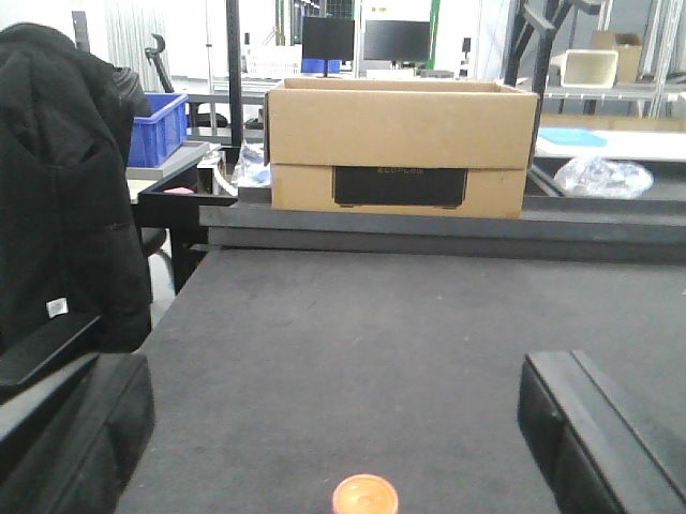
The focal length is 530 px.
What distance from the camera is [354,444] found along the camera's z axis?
526mm

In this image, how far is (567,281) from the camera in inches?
34.49

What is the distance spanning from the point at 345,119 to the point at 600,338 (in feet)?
1.669

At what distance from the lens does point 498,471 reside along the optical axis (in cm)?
49.7

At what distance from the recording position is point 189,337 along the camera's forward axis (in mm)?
705

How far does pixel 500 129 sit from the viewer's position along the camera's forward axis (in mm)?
914

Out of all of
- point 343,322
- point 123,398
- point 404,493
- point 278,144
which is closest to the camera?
point 123,398

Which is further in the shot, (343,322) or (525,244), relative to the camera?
(525,244)

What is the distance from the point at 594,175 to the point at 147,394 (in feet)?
5.681

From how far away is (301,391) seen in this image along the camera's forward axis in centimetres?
60.3

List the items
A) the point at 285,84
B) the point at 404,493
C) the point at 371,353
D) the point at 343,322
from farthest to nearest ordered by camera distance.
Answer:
the point at 285,84
the point at 343,322
the point at 371,353
the point at 404,493

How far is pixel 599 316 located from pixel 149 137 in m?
1.174

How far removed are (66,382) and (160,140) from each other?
4.943 feet

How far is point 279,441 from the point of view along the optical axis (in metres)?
0.528

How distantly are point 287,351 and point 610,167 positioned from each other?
4.535ft

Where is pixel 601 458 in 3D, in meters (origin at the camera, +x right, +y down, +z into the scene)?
(0.039, 0.033, 0.078)

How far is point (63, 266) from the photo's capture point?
0.988 meters

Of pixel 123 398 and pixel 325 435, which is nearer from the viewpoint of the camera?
pixel 123 398

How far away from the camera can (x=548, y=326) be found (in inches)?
29.28

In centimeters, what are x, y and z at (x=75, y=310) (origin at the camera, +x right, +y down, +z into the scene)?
(-47.8, 14.4, 100.5)

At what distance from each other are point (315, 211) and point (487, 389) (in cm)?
44.2

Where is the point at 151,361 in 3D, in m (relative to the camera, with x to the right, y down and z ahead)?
(-0.220, 0.157, 0.656)

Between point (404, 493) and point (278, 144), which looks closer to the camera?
point (404, 493)
